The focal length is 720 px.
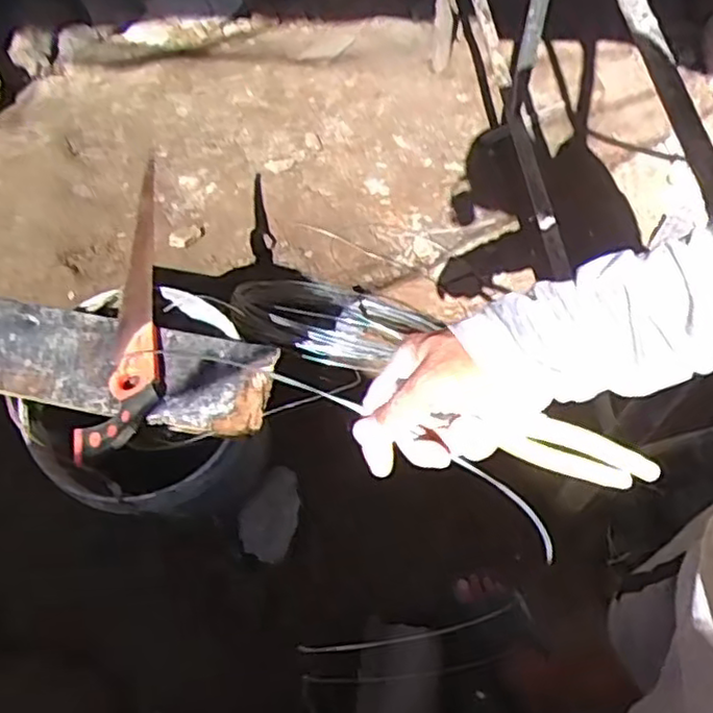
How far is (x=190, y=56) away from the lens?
2184 millimetres

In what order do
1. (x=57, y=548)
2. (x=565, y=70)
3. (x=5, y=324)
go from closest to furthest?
(x=5, y=324) → (x=57, y=548) → (x=565, y=70)

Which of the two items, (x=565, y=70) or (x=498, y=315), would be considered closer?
(x=498, y=315)

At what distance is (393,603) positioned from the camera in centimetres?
121.6

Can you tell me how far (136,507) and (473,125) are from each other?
4.566 ft

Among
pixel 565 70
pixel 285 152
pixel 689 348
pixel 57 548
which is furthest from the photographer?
pixel 565 70

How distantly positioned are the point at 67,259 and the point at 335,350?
804 mm

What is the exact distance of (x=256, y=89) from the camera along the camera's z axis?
6.624 feet

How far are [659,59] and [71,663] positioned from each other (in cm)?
117.2

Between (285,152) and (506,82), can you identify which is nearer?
(506,82)

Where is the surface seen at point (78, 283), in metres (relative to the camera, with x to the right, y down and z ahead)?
(-0.612, -0.162, 1.590)

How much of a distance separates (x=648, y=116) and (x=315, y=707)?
1830 mm

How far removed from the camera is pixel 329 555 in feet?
4.07

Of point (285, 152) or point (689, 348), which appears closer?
point (689, 348)

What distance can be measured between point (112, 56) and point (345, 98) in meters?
0.82

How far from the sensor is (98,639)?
1168mm

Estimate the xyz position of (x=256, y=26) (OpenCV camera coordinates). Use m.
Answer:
(-0.317, -1.049, 2.296)

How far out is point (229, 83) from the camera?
6.625ft

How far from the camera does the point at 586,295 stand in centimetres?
42.6

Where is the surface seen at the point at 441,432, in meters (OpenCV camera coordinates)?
(0.056, 0.050, 0.473)

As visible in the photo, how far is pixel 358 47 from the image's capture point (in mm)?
2100

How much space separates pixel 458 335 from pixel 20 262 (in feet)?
4.56

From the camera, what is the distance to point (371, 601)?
1.22 metres
